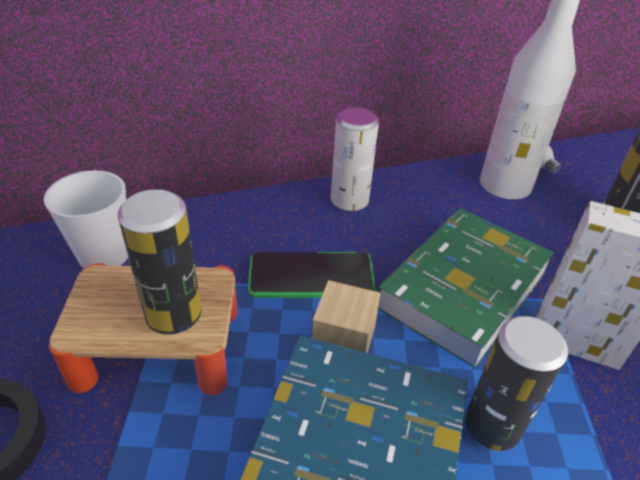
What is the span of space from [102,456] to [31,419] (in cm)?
7.0

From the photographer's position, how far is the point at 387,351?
584 millimetres

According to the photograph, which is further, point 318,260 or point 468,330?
point 318,260

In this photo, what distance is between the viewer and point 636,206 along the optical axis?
0.676 m

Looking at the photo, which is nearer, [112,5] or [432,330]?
[432,330]

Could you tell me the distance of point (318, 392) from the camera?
476mm

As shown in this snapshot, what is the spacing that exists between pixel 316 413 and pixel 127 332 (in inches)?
7.59

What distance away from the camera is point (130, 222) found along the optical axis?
42.5 cm

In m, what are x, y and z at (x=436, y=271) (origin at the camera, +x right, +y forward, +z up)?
(0.132, 0.626, -0.036)

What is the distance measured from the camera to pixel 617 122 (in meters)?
1.163

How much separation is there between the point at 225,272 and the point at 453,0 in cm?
58.6

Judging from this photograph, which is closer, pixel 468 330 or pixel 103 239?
pixel 468 330

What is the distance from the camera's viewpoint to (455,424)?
45.9 cm

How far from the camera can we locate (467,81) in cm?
97.2

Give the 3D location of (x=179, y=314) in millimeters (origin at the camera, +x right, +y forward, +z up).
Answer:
(-126, 493, -67)

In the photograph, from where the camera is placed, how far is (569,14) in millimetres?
644

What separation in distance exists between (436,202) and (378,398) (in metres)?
0.381
